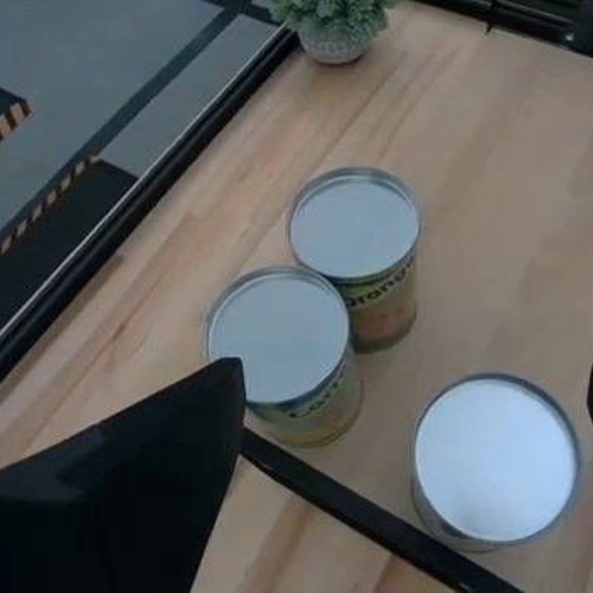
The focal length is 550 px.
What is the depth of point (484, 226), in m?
0.380
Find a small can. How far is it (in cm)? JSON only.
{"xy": [352, 216], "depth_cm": 27.9}
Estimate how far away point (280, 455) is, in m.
0.294
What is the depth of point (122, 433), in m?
0.071
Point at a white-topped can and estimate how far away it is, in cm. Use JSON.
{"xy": [496, 455], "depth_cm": 22.1}
